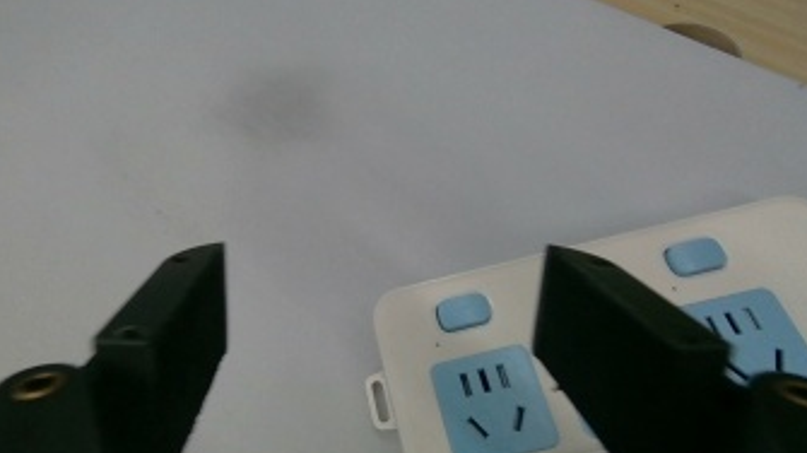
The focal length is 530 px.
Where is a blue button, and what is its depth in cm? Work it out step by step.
Location: (692, 256)
Opposite edges: (668, 262), (722, 250)
Apparent span = √((722 - 668)² + (262 - 250)²) = 55 px
Real span ≈ 1.9 cm
Depth = focal length × real span / apparent span = 530 × 1.9 / 55 = 18.3 cm
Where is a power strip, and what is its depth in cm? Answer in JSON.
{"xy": [740, 263], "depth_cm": 18.1}
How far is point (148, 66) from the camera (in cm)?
31.8
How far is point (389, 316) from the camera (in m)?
0.193
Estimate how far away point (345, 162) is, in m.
0.260
